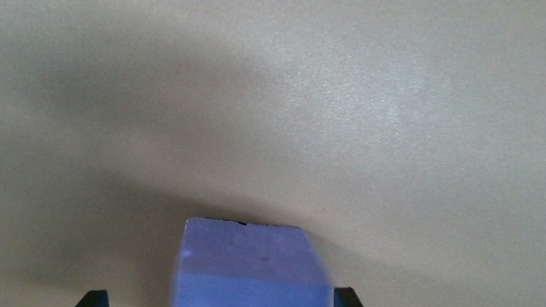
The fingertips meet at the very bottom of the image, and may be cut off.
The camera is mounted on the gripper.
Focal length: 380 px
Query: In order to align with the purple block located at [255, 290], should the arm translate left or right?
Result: Right.
